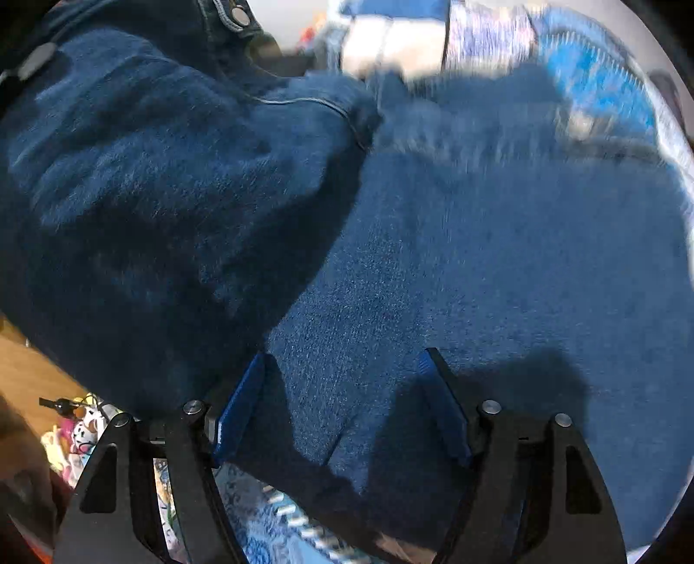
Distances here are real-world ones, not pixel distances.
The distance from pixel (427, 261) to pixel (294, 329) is 8.0 cm.
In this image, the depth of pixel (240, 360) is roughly 11.3 cm.
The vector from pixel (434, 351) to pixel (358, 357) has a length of 3.5 cm.
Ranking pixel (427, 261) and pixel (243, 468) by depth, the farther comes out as pixel (427, 261).
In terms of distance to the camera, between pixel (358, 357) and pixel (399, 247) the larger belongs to pixel (399, 247).
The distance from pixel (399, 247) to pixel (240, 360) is 10.3 cm.
